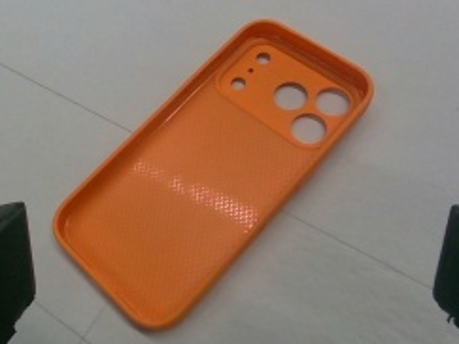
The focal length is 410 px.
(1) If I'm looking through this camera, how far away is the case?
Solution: It's 194 millimeters away.
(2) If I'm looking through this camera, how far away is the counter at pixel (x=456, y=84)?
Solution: It's 200 millimeters away.
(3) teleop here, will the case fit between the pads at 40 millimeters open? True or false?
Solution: False.
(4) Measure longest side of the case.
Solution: Roughly 156 millimeters at its longest.
